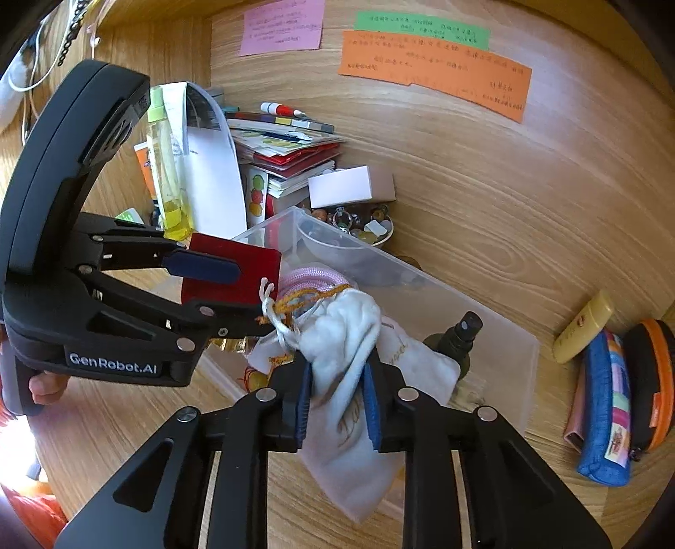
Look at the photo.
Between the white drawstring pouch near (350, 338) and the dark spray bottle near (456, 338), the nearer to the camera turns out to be the white drawstring pouch.
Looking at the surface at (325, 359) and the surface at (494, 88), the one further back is the surface at (494, 88).
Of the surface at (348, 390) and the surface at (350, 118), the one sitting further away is the surface at (350, 118).
